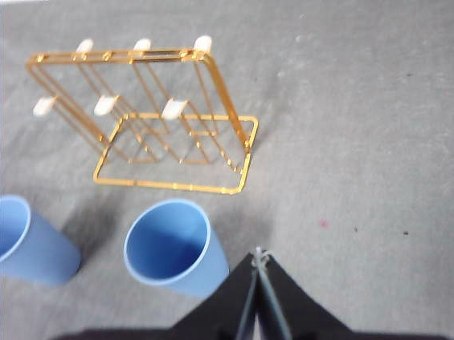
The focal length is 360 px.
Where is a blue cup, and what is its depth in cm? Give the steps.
Pixel: (172, 248)
Endpoints: (128, 232), (225, 256)
Size in the image = √((225 − 128)² + (256 − 232)²) = 100 px
Actual size ≈ 10.3 cm
Depth = focal length × actual size / size in the image = 360 × 10.3 / 100 = 37.1 cm
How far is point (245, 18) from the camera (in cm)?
65.6
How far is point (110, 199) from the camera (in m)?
0.51
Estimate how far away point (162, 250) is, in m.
0.38
